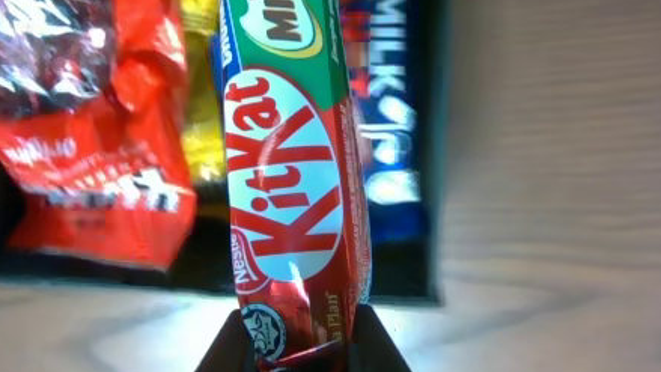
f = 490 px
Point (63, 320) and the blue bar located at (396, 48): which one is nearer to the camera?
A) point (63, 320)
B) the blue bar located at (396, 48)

B)

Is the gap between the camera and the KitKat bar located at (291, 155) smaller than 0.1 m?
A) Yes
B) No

A)

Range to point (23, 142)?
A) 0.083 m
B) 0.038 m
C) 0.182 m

C)

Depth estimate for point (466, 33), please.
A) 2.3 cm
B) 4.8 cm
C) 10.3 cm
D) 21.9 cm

D)

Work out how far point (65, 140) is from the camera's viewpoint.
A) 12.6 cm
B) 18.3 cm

B)

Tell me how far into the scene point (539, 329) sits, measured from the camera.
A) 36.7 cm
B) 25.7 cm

B)

